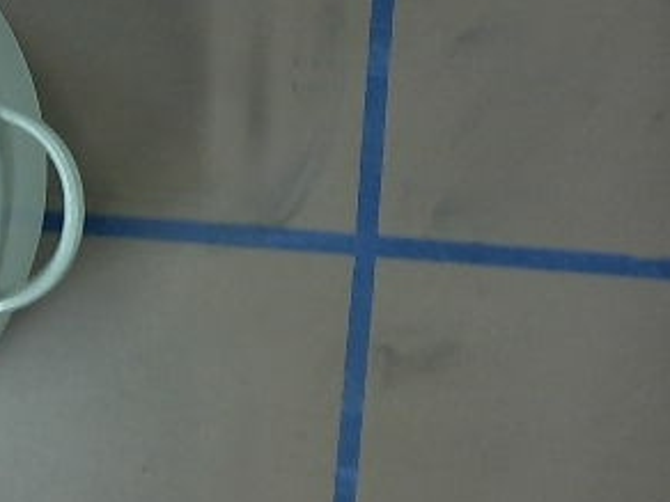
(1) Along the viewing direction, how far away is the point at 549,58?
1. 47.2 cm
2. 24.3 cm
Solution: 1
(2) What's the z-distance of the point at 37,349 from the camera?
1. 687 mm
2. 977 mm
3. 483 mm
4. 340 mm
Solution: 3
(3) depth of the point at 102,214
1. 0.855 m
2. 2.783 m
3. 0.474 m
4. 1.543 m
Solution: 3
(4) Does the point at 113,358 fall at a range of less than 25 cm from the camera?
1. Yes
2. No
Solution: 2
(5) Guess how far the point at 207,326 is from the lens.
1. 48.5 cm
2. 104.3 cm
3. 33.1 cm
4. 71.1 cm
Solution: 1
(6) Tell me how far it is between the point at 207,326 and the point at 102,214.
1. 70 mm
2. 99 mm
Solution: 1
